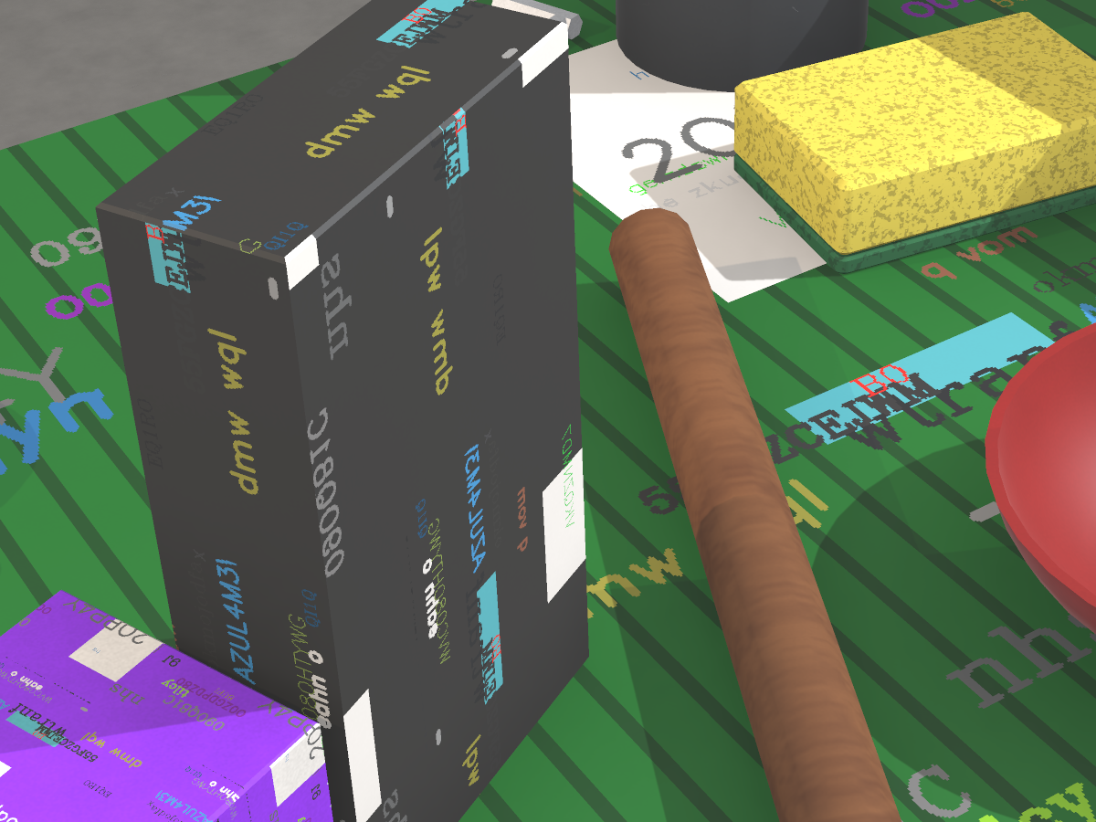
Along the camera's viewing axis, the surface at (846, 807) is 46.2 centimeters out.
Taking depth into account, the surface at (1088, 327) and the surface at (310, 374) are 25.8 centimeters apart.
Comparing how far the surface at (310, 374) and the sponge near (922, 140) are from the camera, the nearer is the surface at (310, 374).
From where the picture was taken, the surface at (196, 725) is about 42.6 centimeters away.
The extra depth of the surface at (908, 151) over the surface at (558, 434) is 17.4 centimeters.
